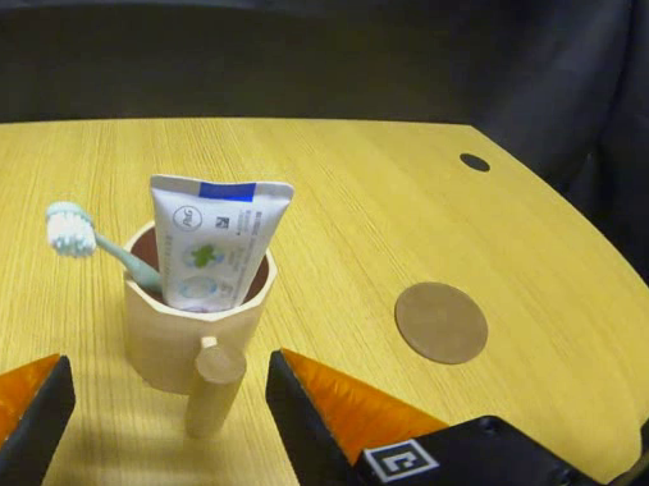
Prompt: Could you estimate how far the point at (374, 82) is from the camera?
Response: Approx. 57.4 cm.

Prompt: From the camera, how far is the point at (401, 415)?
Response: Approx. 11.6 cm.

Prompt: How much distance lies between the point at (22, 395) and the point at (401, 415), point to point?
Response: Approx. 11.5 cm.

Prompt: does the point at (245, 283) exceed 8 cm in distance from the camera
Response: Yes.

